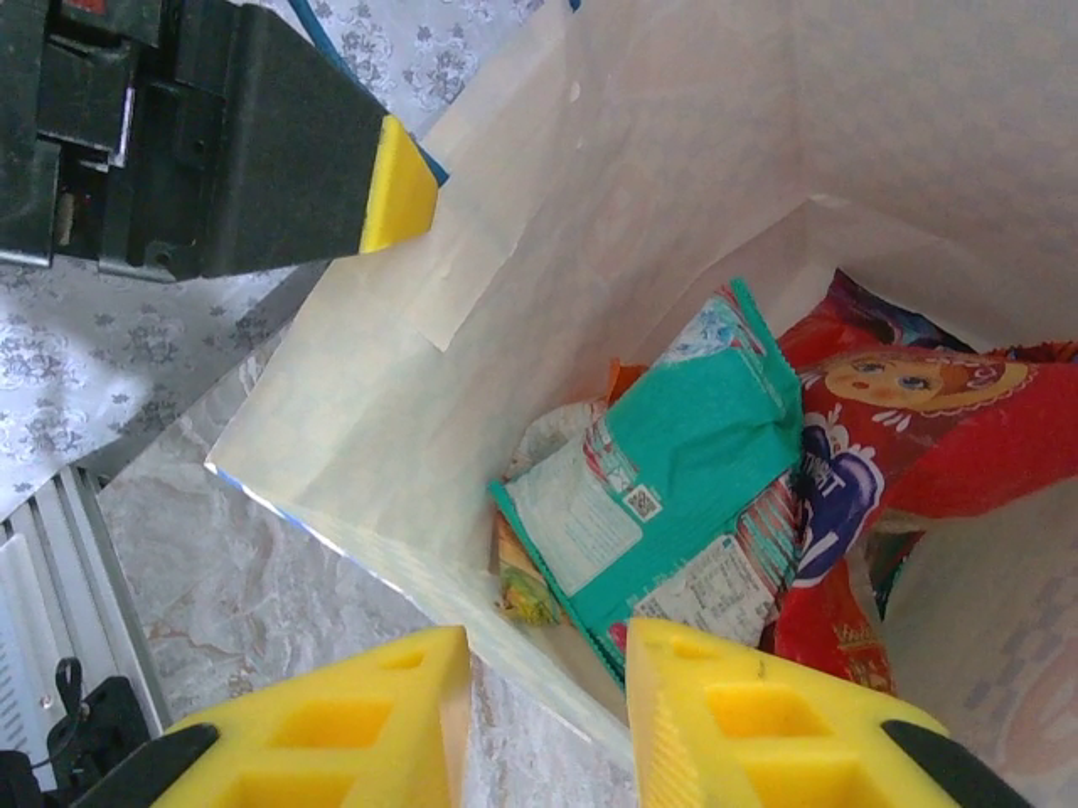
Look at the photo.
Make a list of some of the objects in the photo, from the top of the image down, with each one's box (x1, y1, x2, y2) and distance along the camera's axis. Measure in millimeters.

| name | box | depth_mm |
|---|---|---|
| floral tablecloth | [0, 0, 542, 518] | 548 |
| teal snack packet | [492, 281, 802, 682] | 242 |
| red snack packet | [775, 347, 1078, 672] | 215 |
| orange snack packet | [494, 359, 647, 626] | 285 |

